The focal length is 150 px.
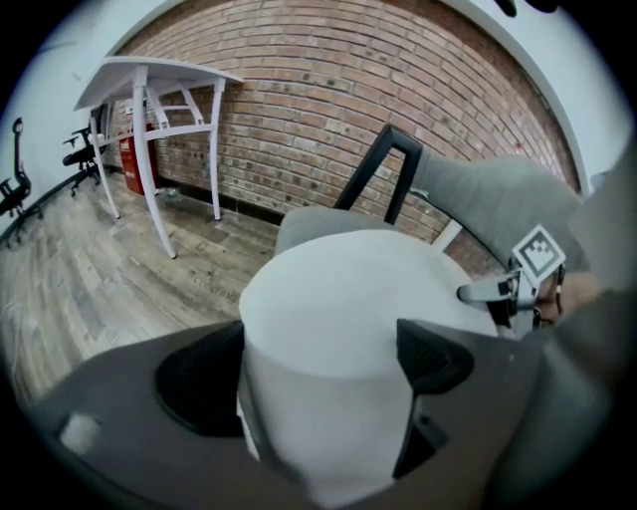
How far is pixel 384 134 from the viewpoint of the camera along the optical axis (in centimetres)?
23.0

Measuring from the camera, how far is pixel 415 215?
0.706 meters

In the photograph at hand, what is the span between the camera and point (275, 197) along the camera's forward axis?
2.657ft

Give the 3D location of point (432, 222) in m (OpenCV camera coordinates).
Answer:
(0.624, -0.151, 0.703)

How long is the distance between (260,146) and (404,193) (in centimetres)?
70.4

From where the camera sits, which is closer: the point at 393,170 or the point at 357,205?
the point at 393,170

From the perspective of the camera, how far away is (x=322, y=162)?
64.6 cm

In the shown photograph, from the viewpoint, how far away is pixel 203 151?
678mm

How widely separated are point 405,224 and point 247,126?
38.22 inches

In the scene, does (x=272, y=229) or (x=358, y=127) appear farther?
(x=272, y=229)

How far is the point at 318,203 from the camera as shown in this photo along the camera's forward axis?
0.786 metres

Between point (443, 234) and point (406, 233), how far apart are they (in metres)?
0.218

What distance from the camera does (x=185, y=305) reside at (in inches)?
17.23

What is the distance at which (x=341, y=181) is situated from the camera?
0.687 metres

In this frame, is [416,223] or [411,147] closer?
[411,147]

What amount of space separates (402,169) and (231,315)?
2.274 feet

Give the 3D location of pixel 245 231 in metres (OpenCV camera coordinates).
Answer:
(-0.423, -0.106, 0.809)
